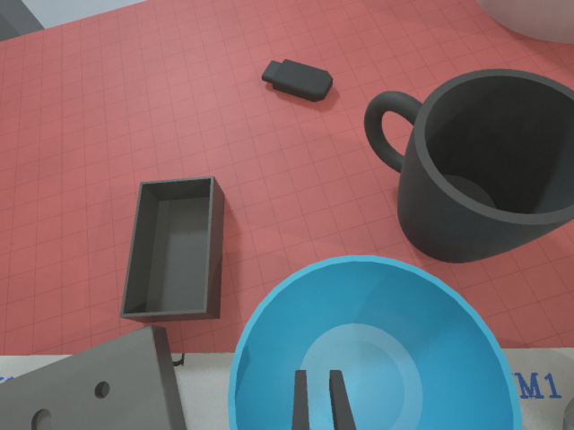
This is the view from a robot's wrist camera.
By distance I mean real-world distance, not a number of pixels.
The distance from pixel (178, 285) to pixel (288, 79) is 163 mm.
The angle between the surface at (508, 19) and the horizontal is 72 degrees.
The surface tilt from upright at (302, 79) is 90 degrees.
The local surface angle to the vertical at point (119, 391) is 90 degrees.
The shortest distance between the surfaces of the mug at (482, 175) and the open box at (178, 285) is 93 mm.
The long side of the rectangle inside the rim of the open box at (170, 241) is 77 mm.
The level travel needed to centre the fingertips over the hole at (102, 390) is 108 mm.
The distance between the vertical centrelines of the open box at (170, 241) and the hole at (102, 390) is 80 mm.
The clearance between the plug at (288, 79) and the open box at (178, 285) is 92 mm.
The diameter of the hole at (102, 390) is 8 mm.
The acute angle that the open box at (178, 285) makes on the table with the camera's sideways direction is 88 degrees.
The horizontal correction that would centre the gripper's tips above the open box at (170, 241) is 106 mm.
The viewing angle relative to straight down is 24 degrees.
